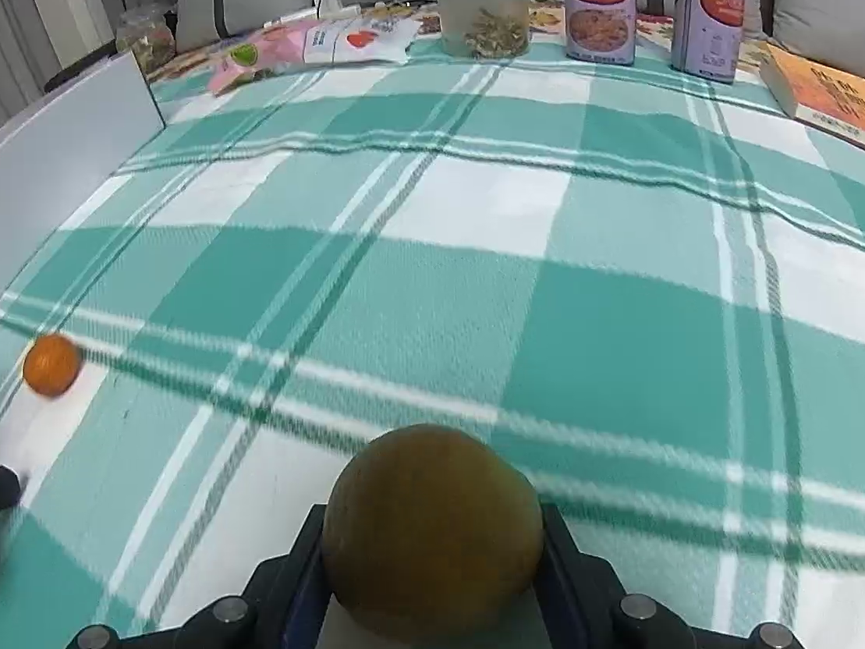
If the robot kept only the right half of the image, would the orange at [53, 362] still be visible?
no
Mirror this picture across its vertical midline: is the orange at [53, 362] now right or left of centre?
right
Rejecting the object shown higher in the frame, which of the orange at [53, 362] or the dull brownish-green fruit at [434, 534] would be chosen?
the dull brownish-green fruit
